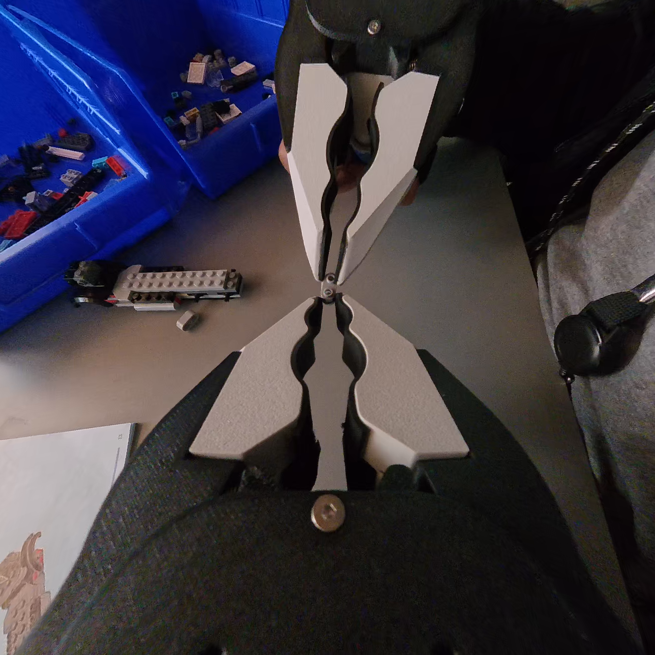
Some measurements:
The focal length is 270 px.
Which is farther out, the surface at (262, 14) or the surface at (248, 301)? The surface at (262, 14) is farther.
The surface at (14, 43) and the surface at (307, 482): distance? Roughly 516 millimetres.
From the viewpoint of this shot, is the surface at (653, 66) under 110 millimetres away? Answer yes or no. No.
If you stretched a string from the surface at (248, 301) straight to the surface at (183, 43), how long would it be? Just about 422 millimetres.
Does the surface at (270, 206) appear closer to the camera than the surface at (183, 43) in this picture? Answer yes or no. Yes.
